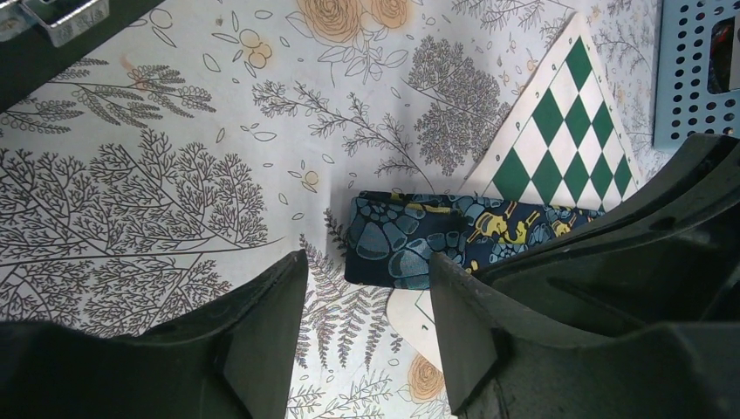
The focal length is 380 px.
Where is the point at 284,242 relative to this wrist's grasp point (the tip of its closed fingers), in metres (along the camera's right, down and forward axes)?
(-0.042, -0.004, 0.043)

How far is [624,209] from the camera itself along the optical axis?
16.2 cm

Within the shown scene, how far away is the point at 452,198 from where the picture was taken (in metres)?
0.25

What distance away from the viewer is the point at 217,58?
0.550 feet

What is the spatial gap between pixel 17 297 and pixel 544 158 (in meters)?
0.34

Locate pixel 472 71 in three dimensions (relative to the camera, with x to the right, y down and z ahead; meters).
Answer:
(0.072, -0.101, 0.265)

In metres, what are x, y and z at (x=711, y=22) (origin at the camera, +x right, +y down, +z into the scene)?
(0.376, -0.212, 0.413)

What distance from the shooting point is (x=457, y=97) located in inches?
10.17

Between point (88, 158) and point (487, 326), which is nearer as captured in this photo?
point (487, 326)

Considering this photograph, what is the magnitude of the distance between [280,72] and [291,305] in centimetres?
11.9

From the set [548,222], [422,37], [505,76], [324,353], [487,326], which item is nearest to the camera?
[487,326]

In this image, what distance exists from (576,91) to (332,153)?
0.27m

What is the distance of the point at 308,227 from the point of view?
0.652 ft

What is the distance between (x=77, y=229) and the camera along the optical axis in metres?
0.14

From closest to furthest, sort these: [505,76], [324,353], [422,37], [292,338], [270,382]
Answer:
1. [270,382]
2. [292,338]
3. [324,353]
4. [422,37]
5. [505,76]

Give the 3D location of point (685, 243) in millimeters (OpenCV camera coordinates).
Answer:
(116, 11, 137)

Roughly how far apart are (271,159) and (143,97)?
59 mm

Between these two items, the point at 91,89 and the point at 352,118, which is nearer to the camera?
the point at 91,89

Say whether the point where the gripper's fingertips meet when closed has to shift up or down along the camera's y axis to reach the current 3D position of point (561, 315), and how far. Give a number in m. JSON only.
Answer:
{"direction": "down", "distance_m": 0.026}

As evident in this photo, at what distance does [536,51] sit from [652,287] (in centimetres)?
23.1

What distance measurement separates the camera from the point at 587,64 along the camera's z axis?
35.6cm

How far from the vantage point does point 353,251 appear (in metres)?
0.19

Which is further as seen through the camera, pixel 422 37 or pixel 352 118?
pixel 422 37

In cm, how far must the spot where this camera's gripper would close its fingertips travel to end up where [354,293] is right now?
7.5

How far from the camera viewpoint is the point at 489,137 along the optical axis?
0.920ft

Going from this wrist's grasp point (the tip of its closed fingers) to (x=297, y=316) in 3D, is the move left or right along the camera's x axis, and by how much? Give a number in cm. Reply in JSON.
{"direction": "left", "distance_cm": 2.4}
